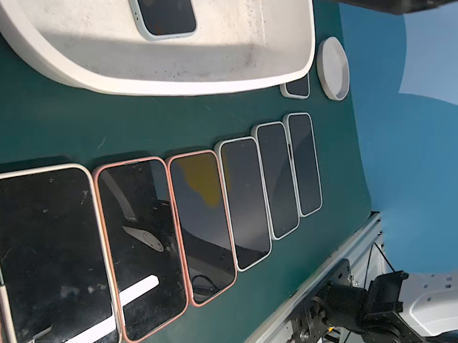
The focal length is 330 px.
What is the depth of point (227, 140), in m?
0.385
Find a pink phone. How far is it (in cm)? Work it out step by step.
Position in the image: (133, 185)
Endpoints: (127, 160), (158, 330)
Apparent size = √((158 − 127)² + (330 − 160)²) = 173 px
Actual size ≈ 14.9 cm
Distance from the camera = focal length × actual size / apparent size = 330 × 14.9 / 173 = 28.4 cm
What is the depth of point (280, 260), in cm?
46.1
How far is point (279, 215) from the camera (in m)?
0.458
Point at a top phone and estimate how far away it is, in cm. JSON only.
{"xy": [39, 206], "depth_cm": 23.5}
